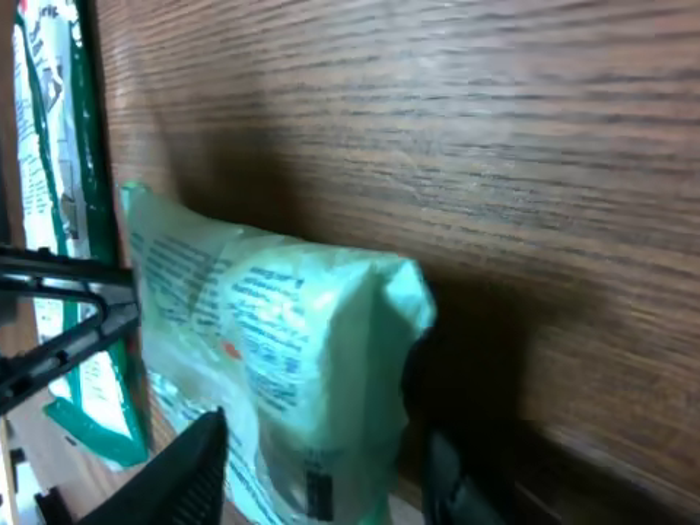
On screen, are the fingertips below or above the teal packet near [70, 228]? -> In the image, the fingertips are below the teal packet near [70, 228].
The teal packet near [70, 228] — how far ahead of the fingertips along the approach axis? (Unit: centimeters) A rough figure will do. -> The teal packet near [70, 228] is 14 cm ahead.
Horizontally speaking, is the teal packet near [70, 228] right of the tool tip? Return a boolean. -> False
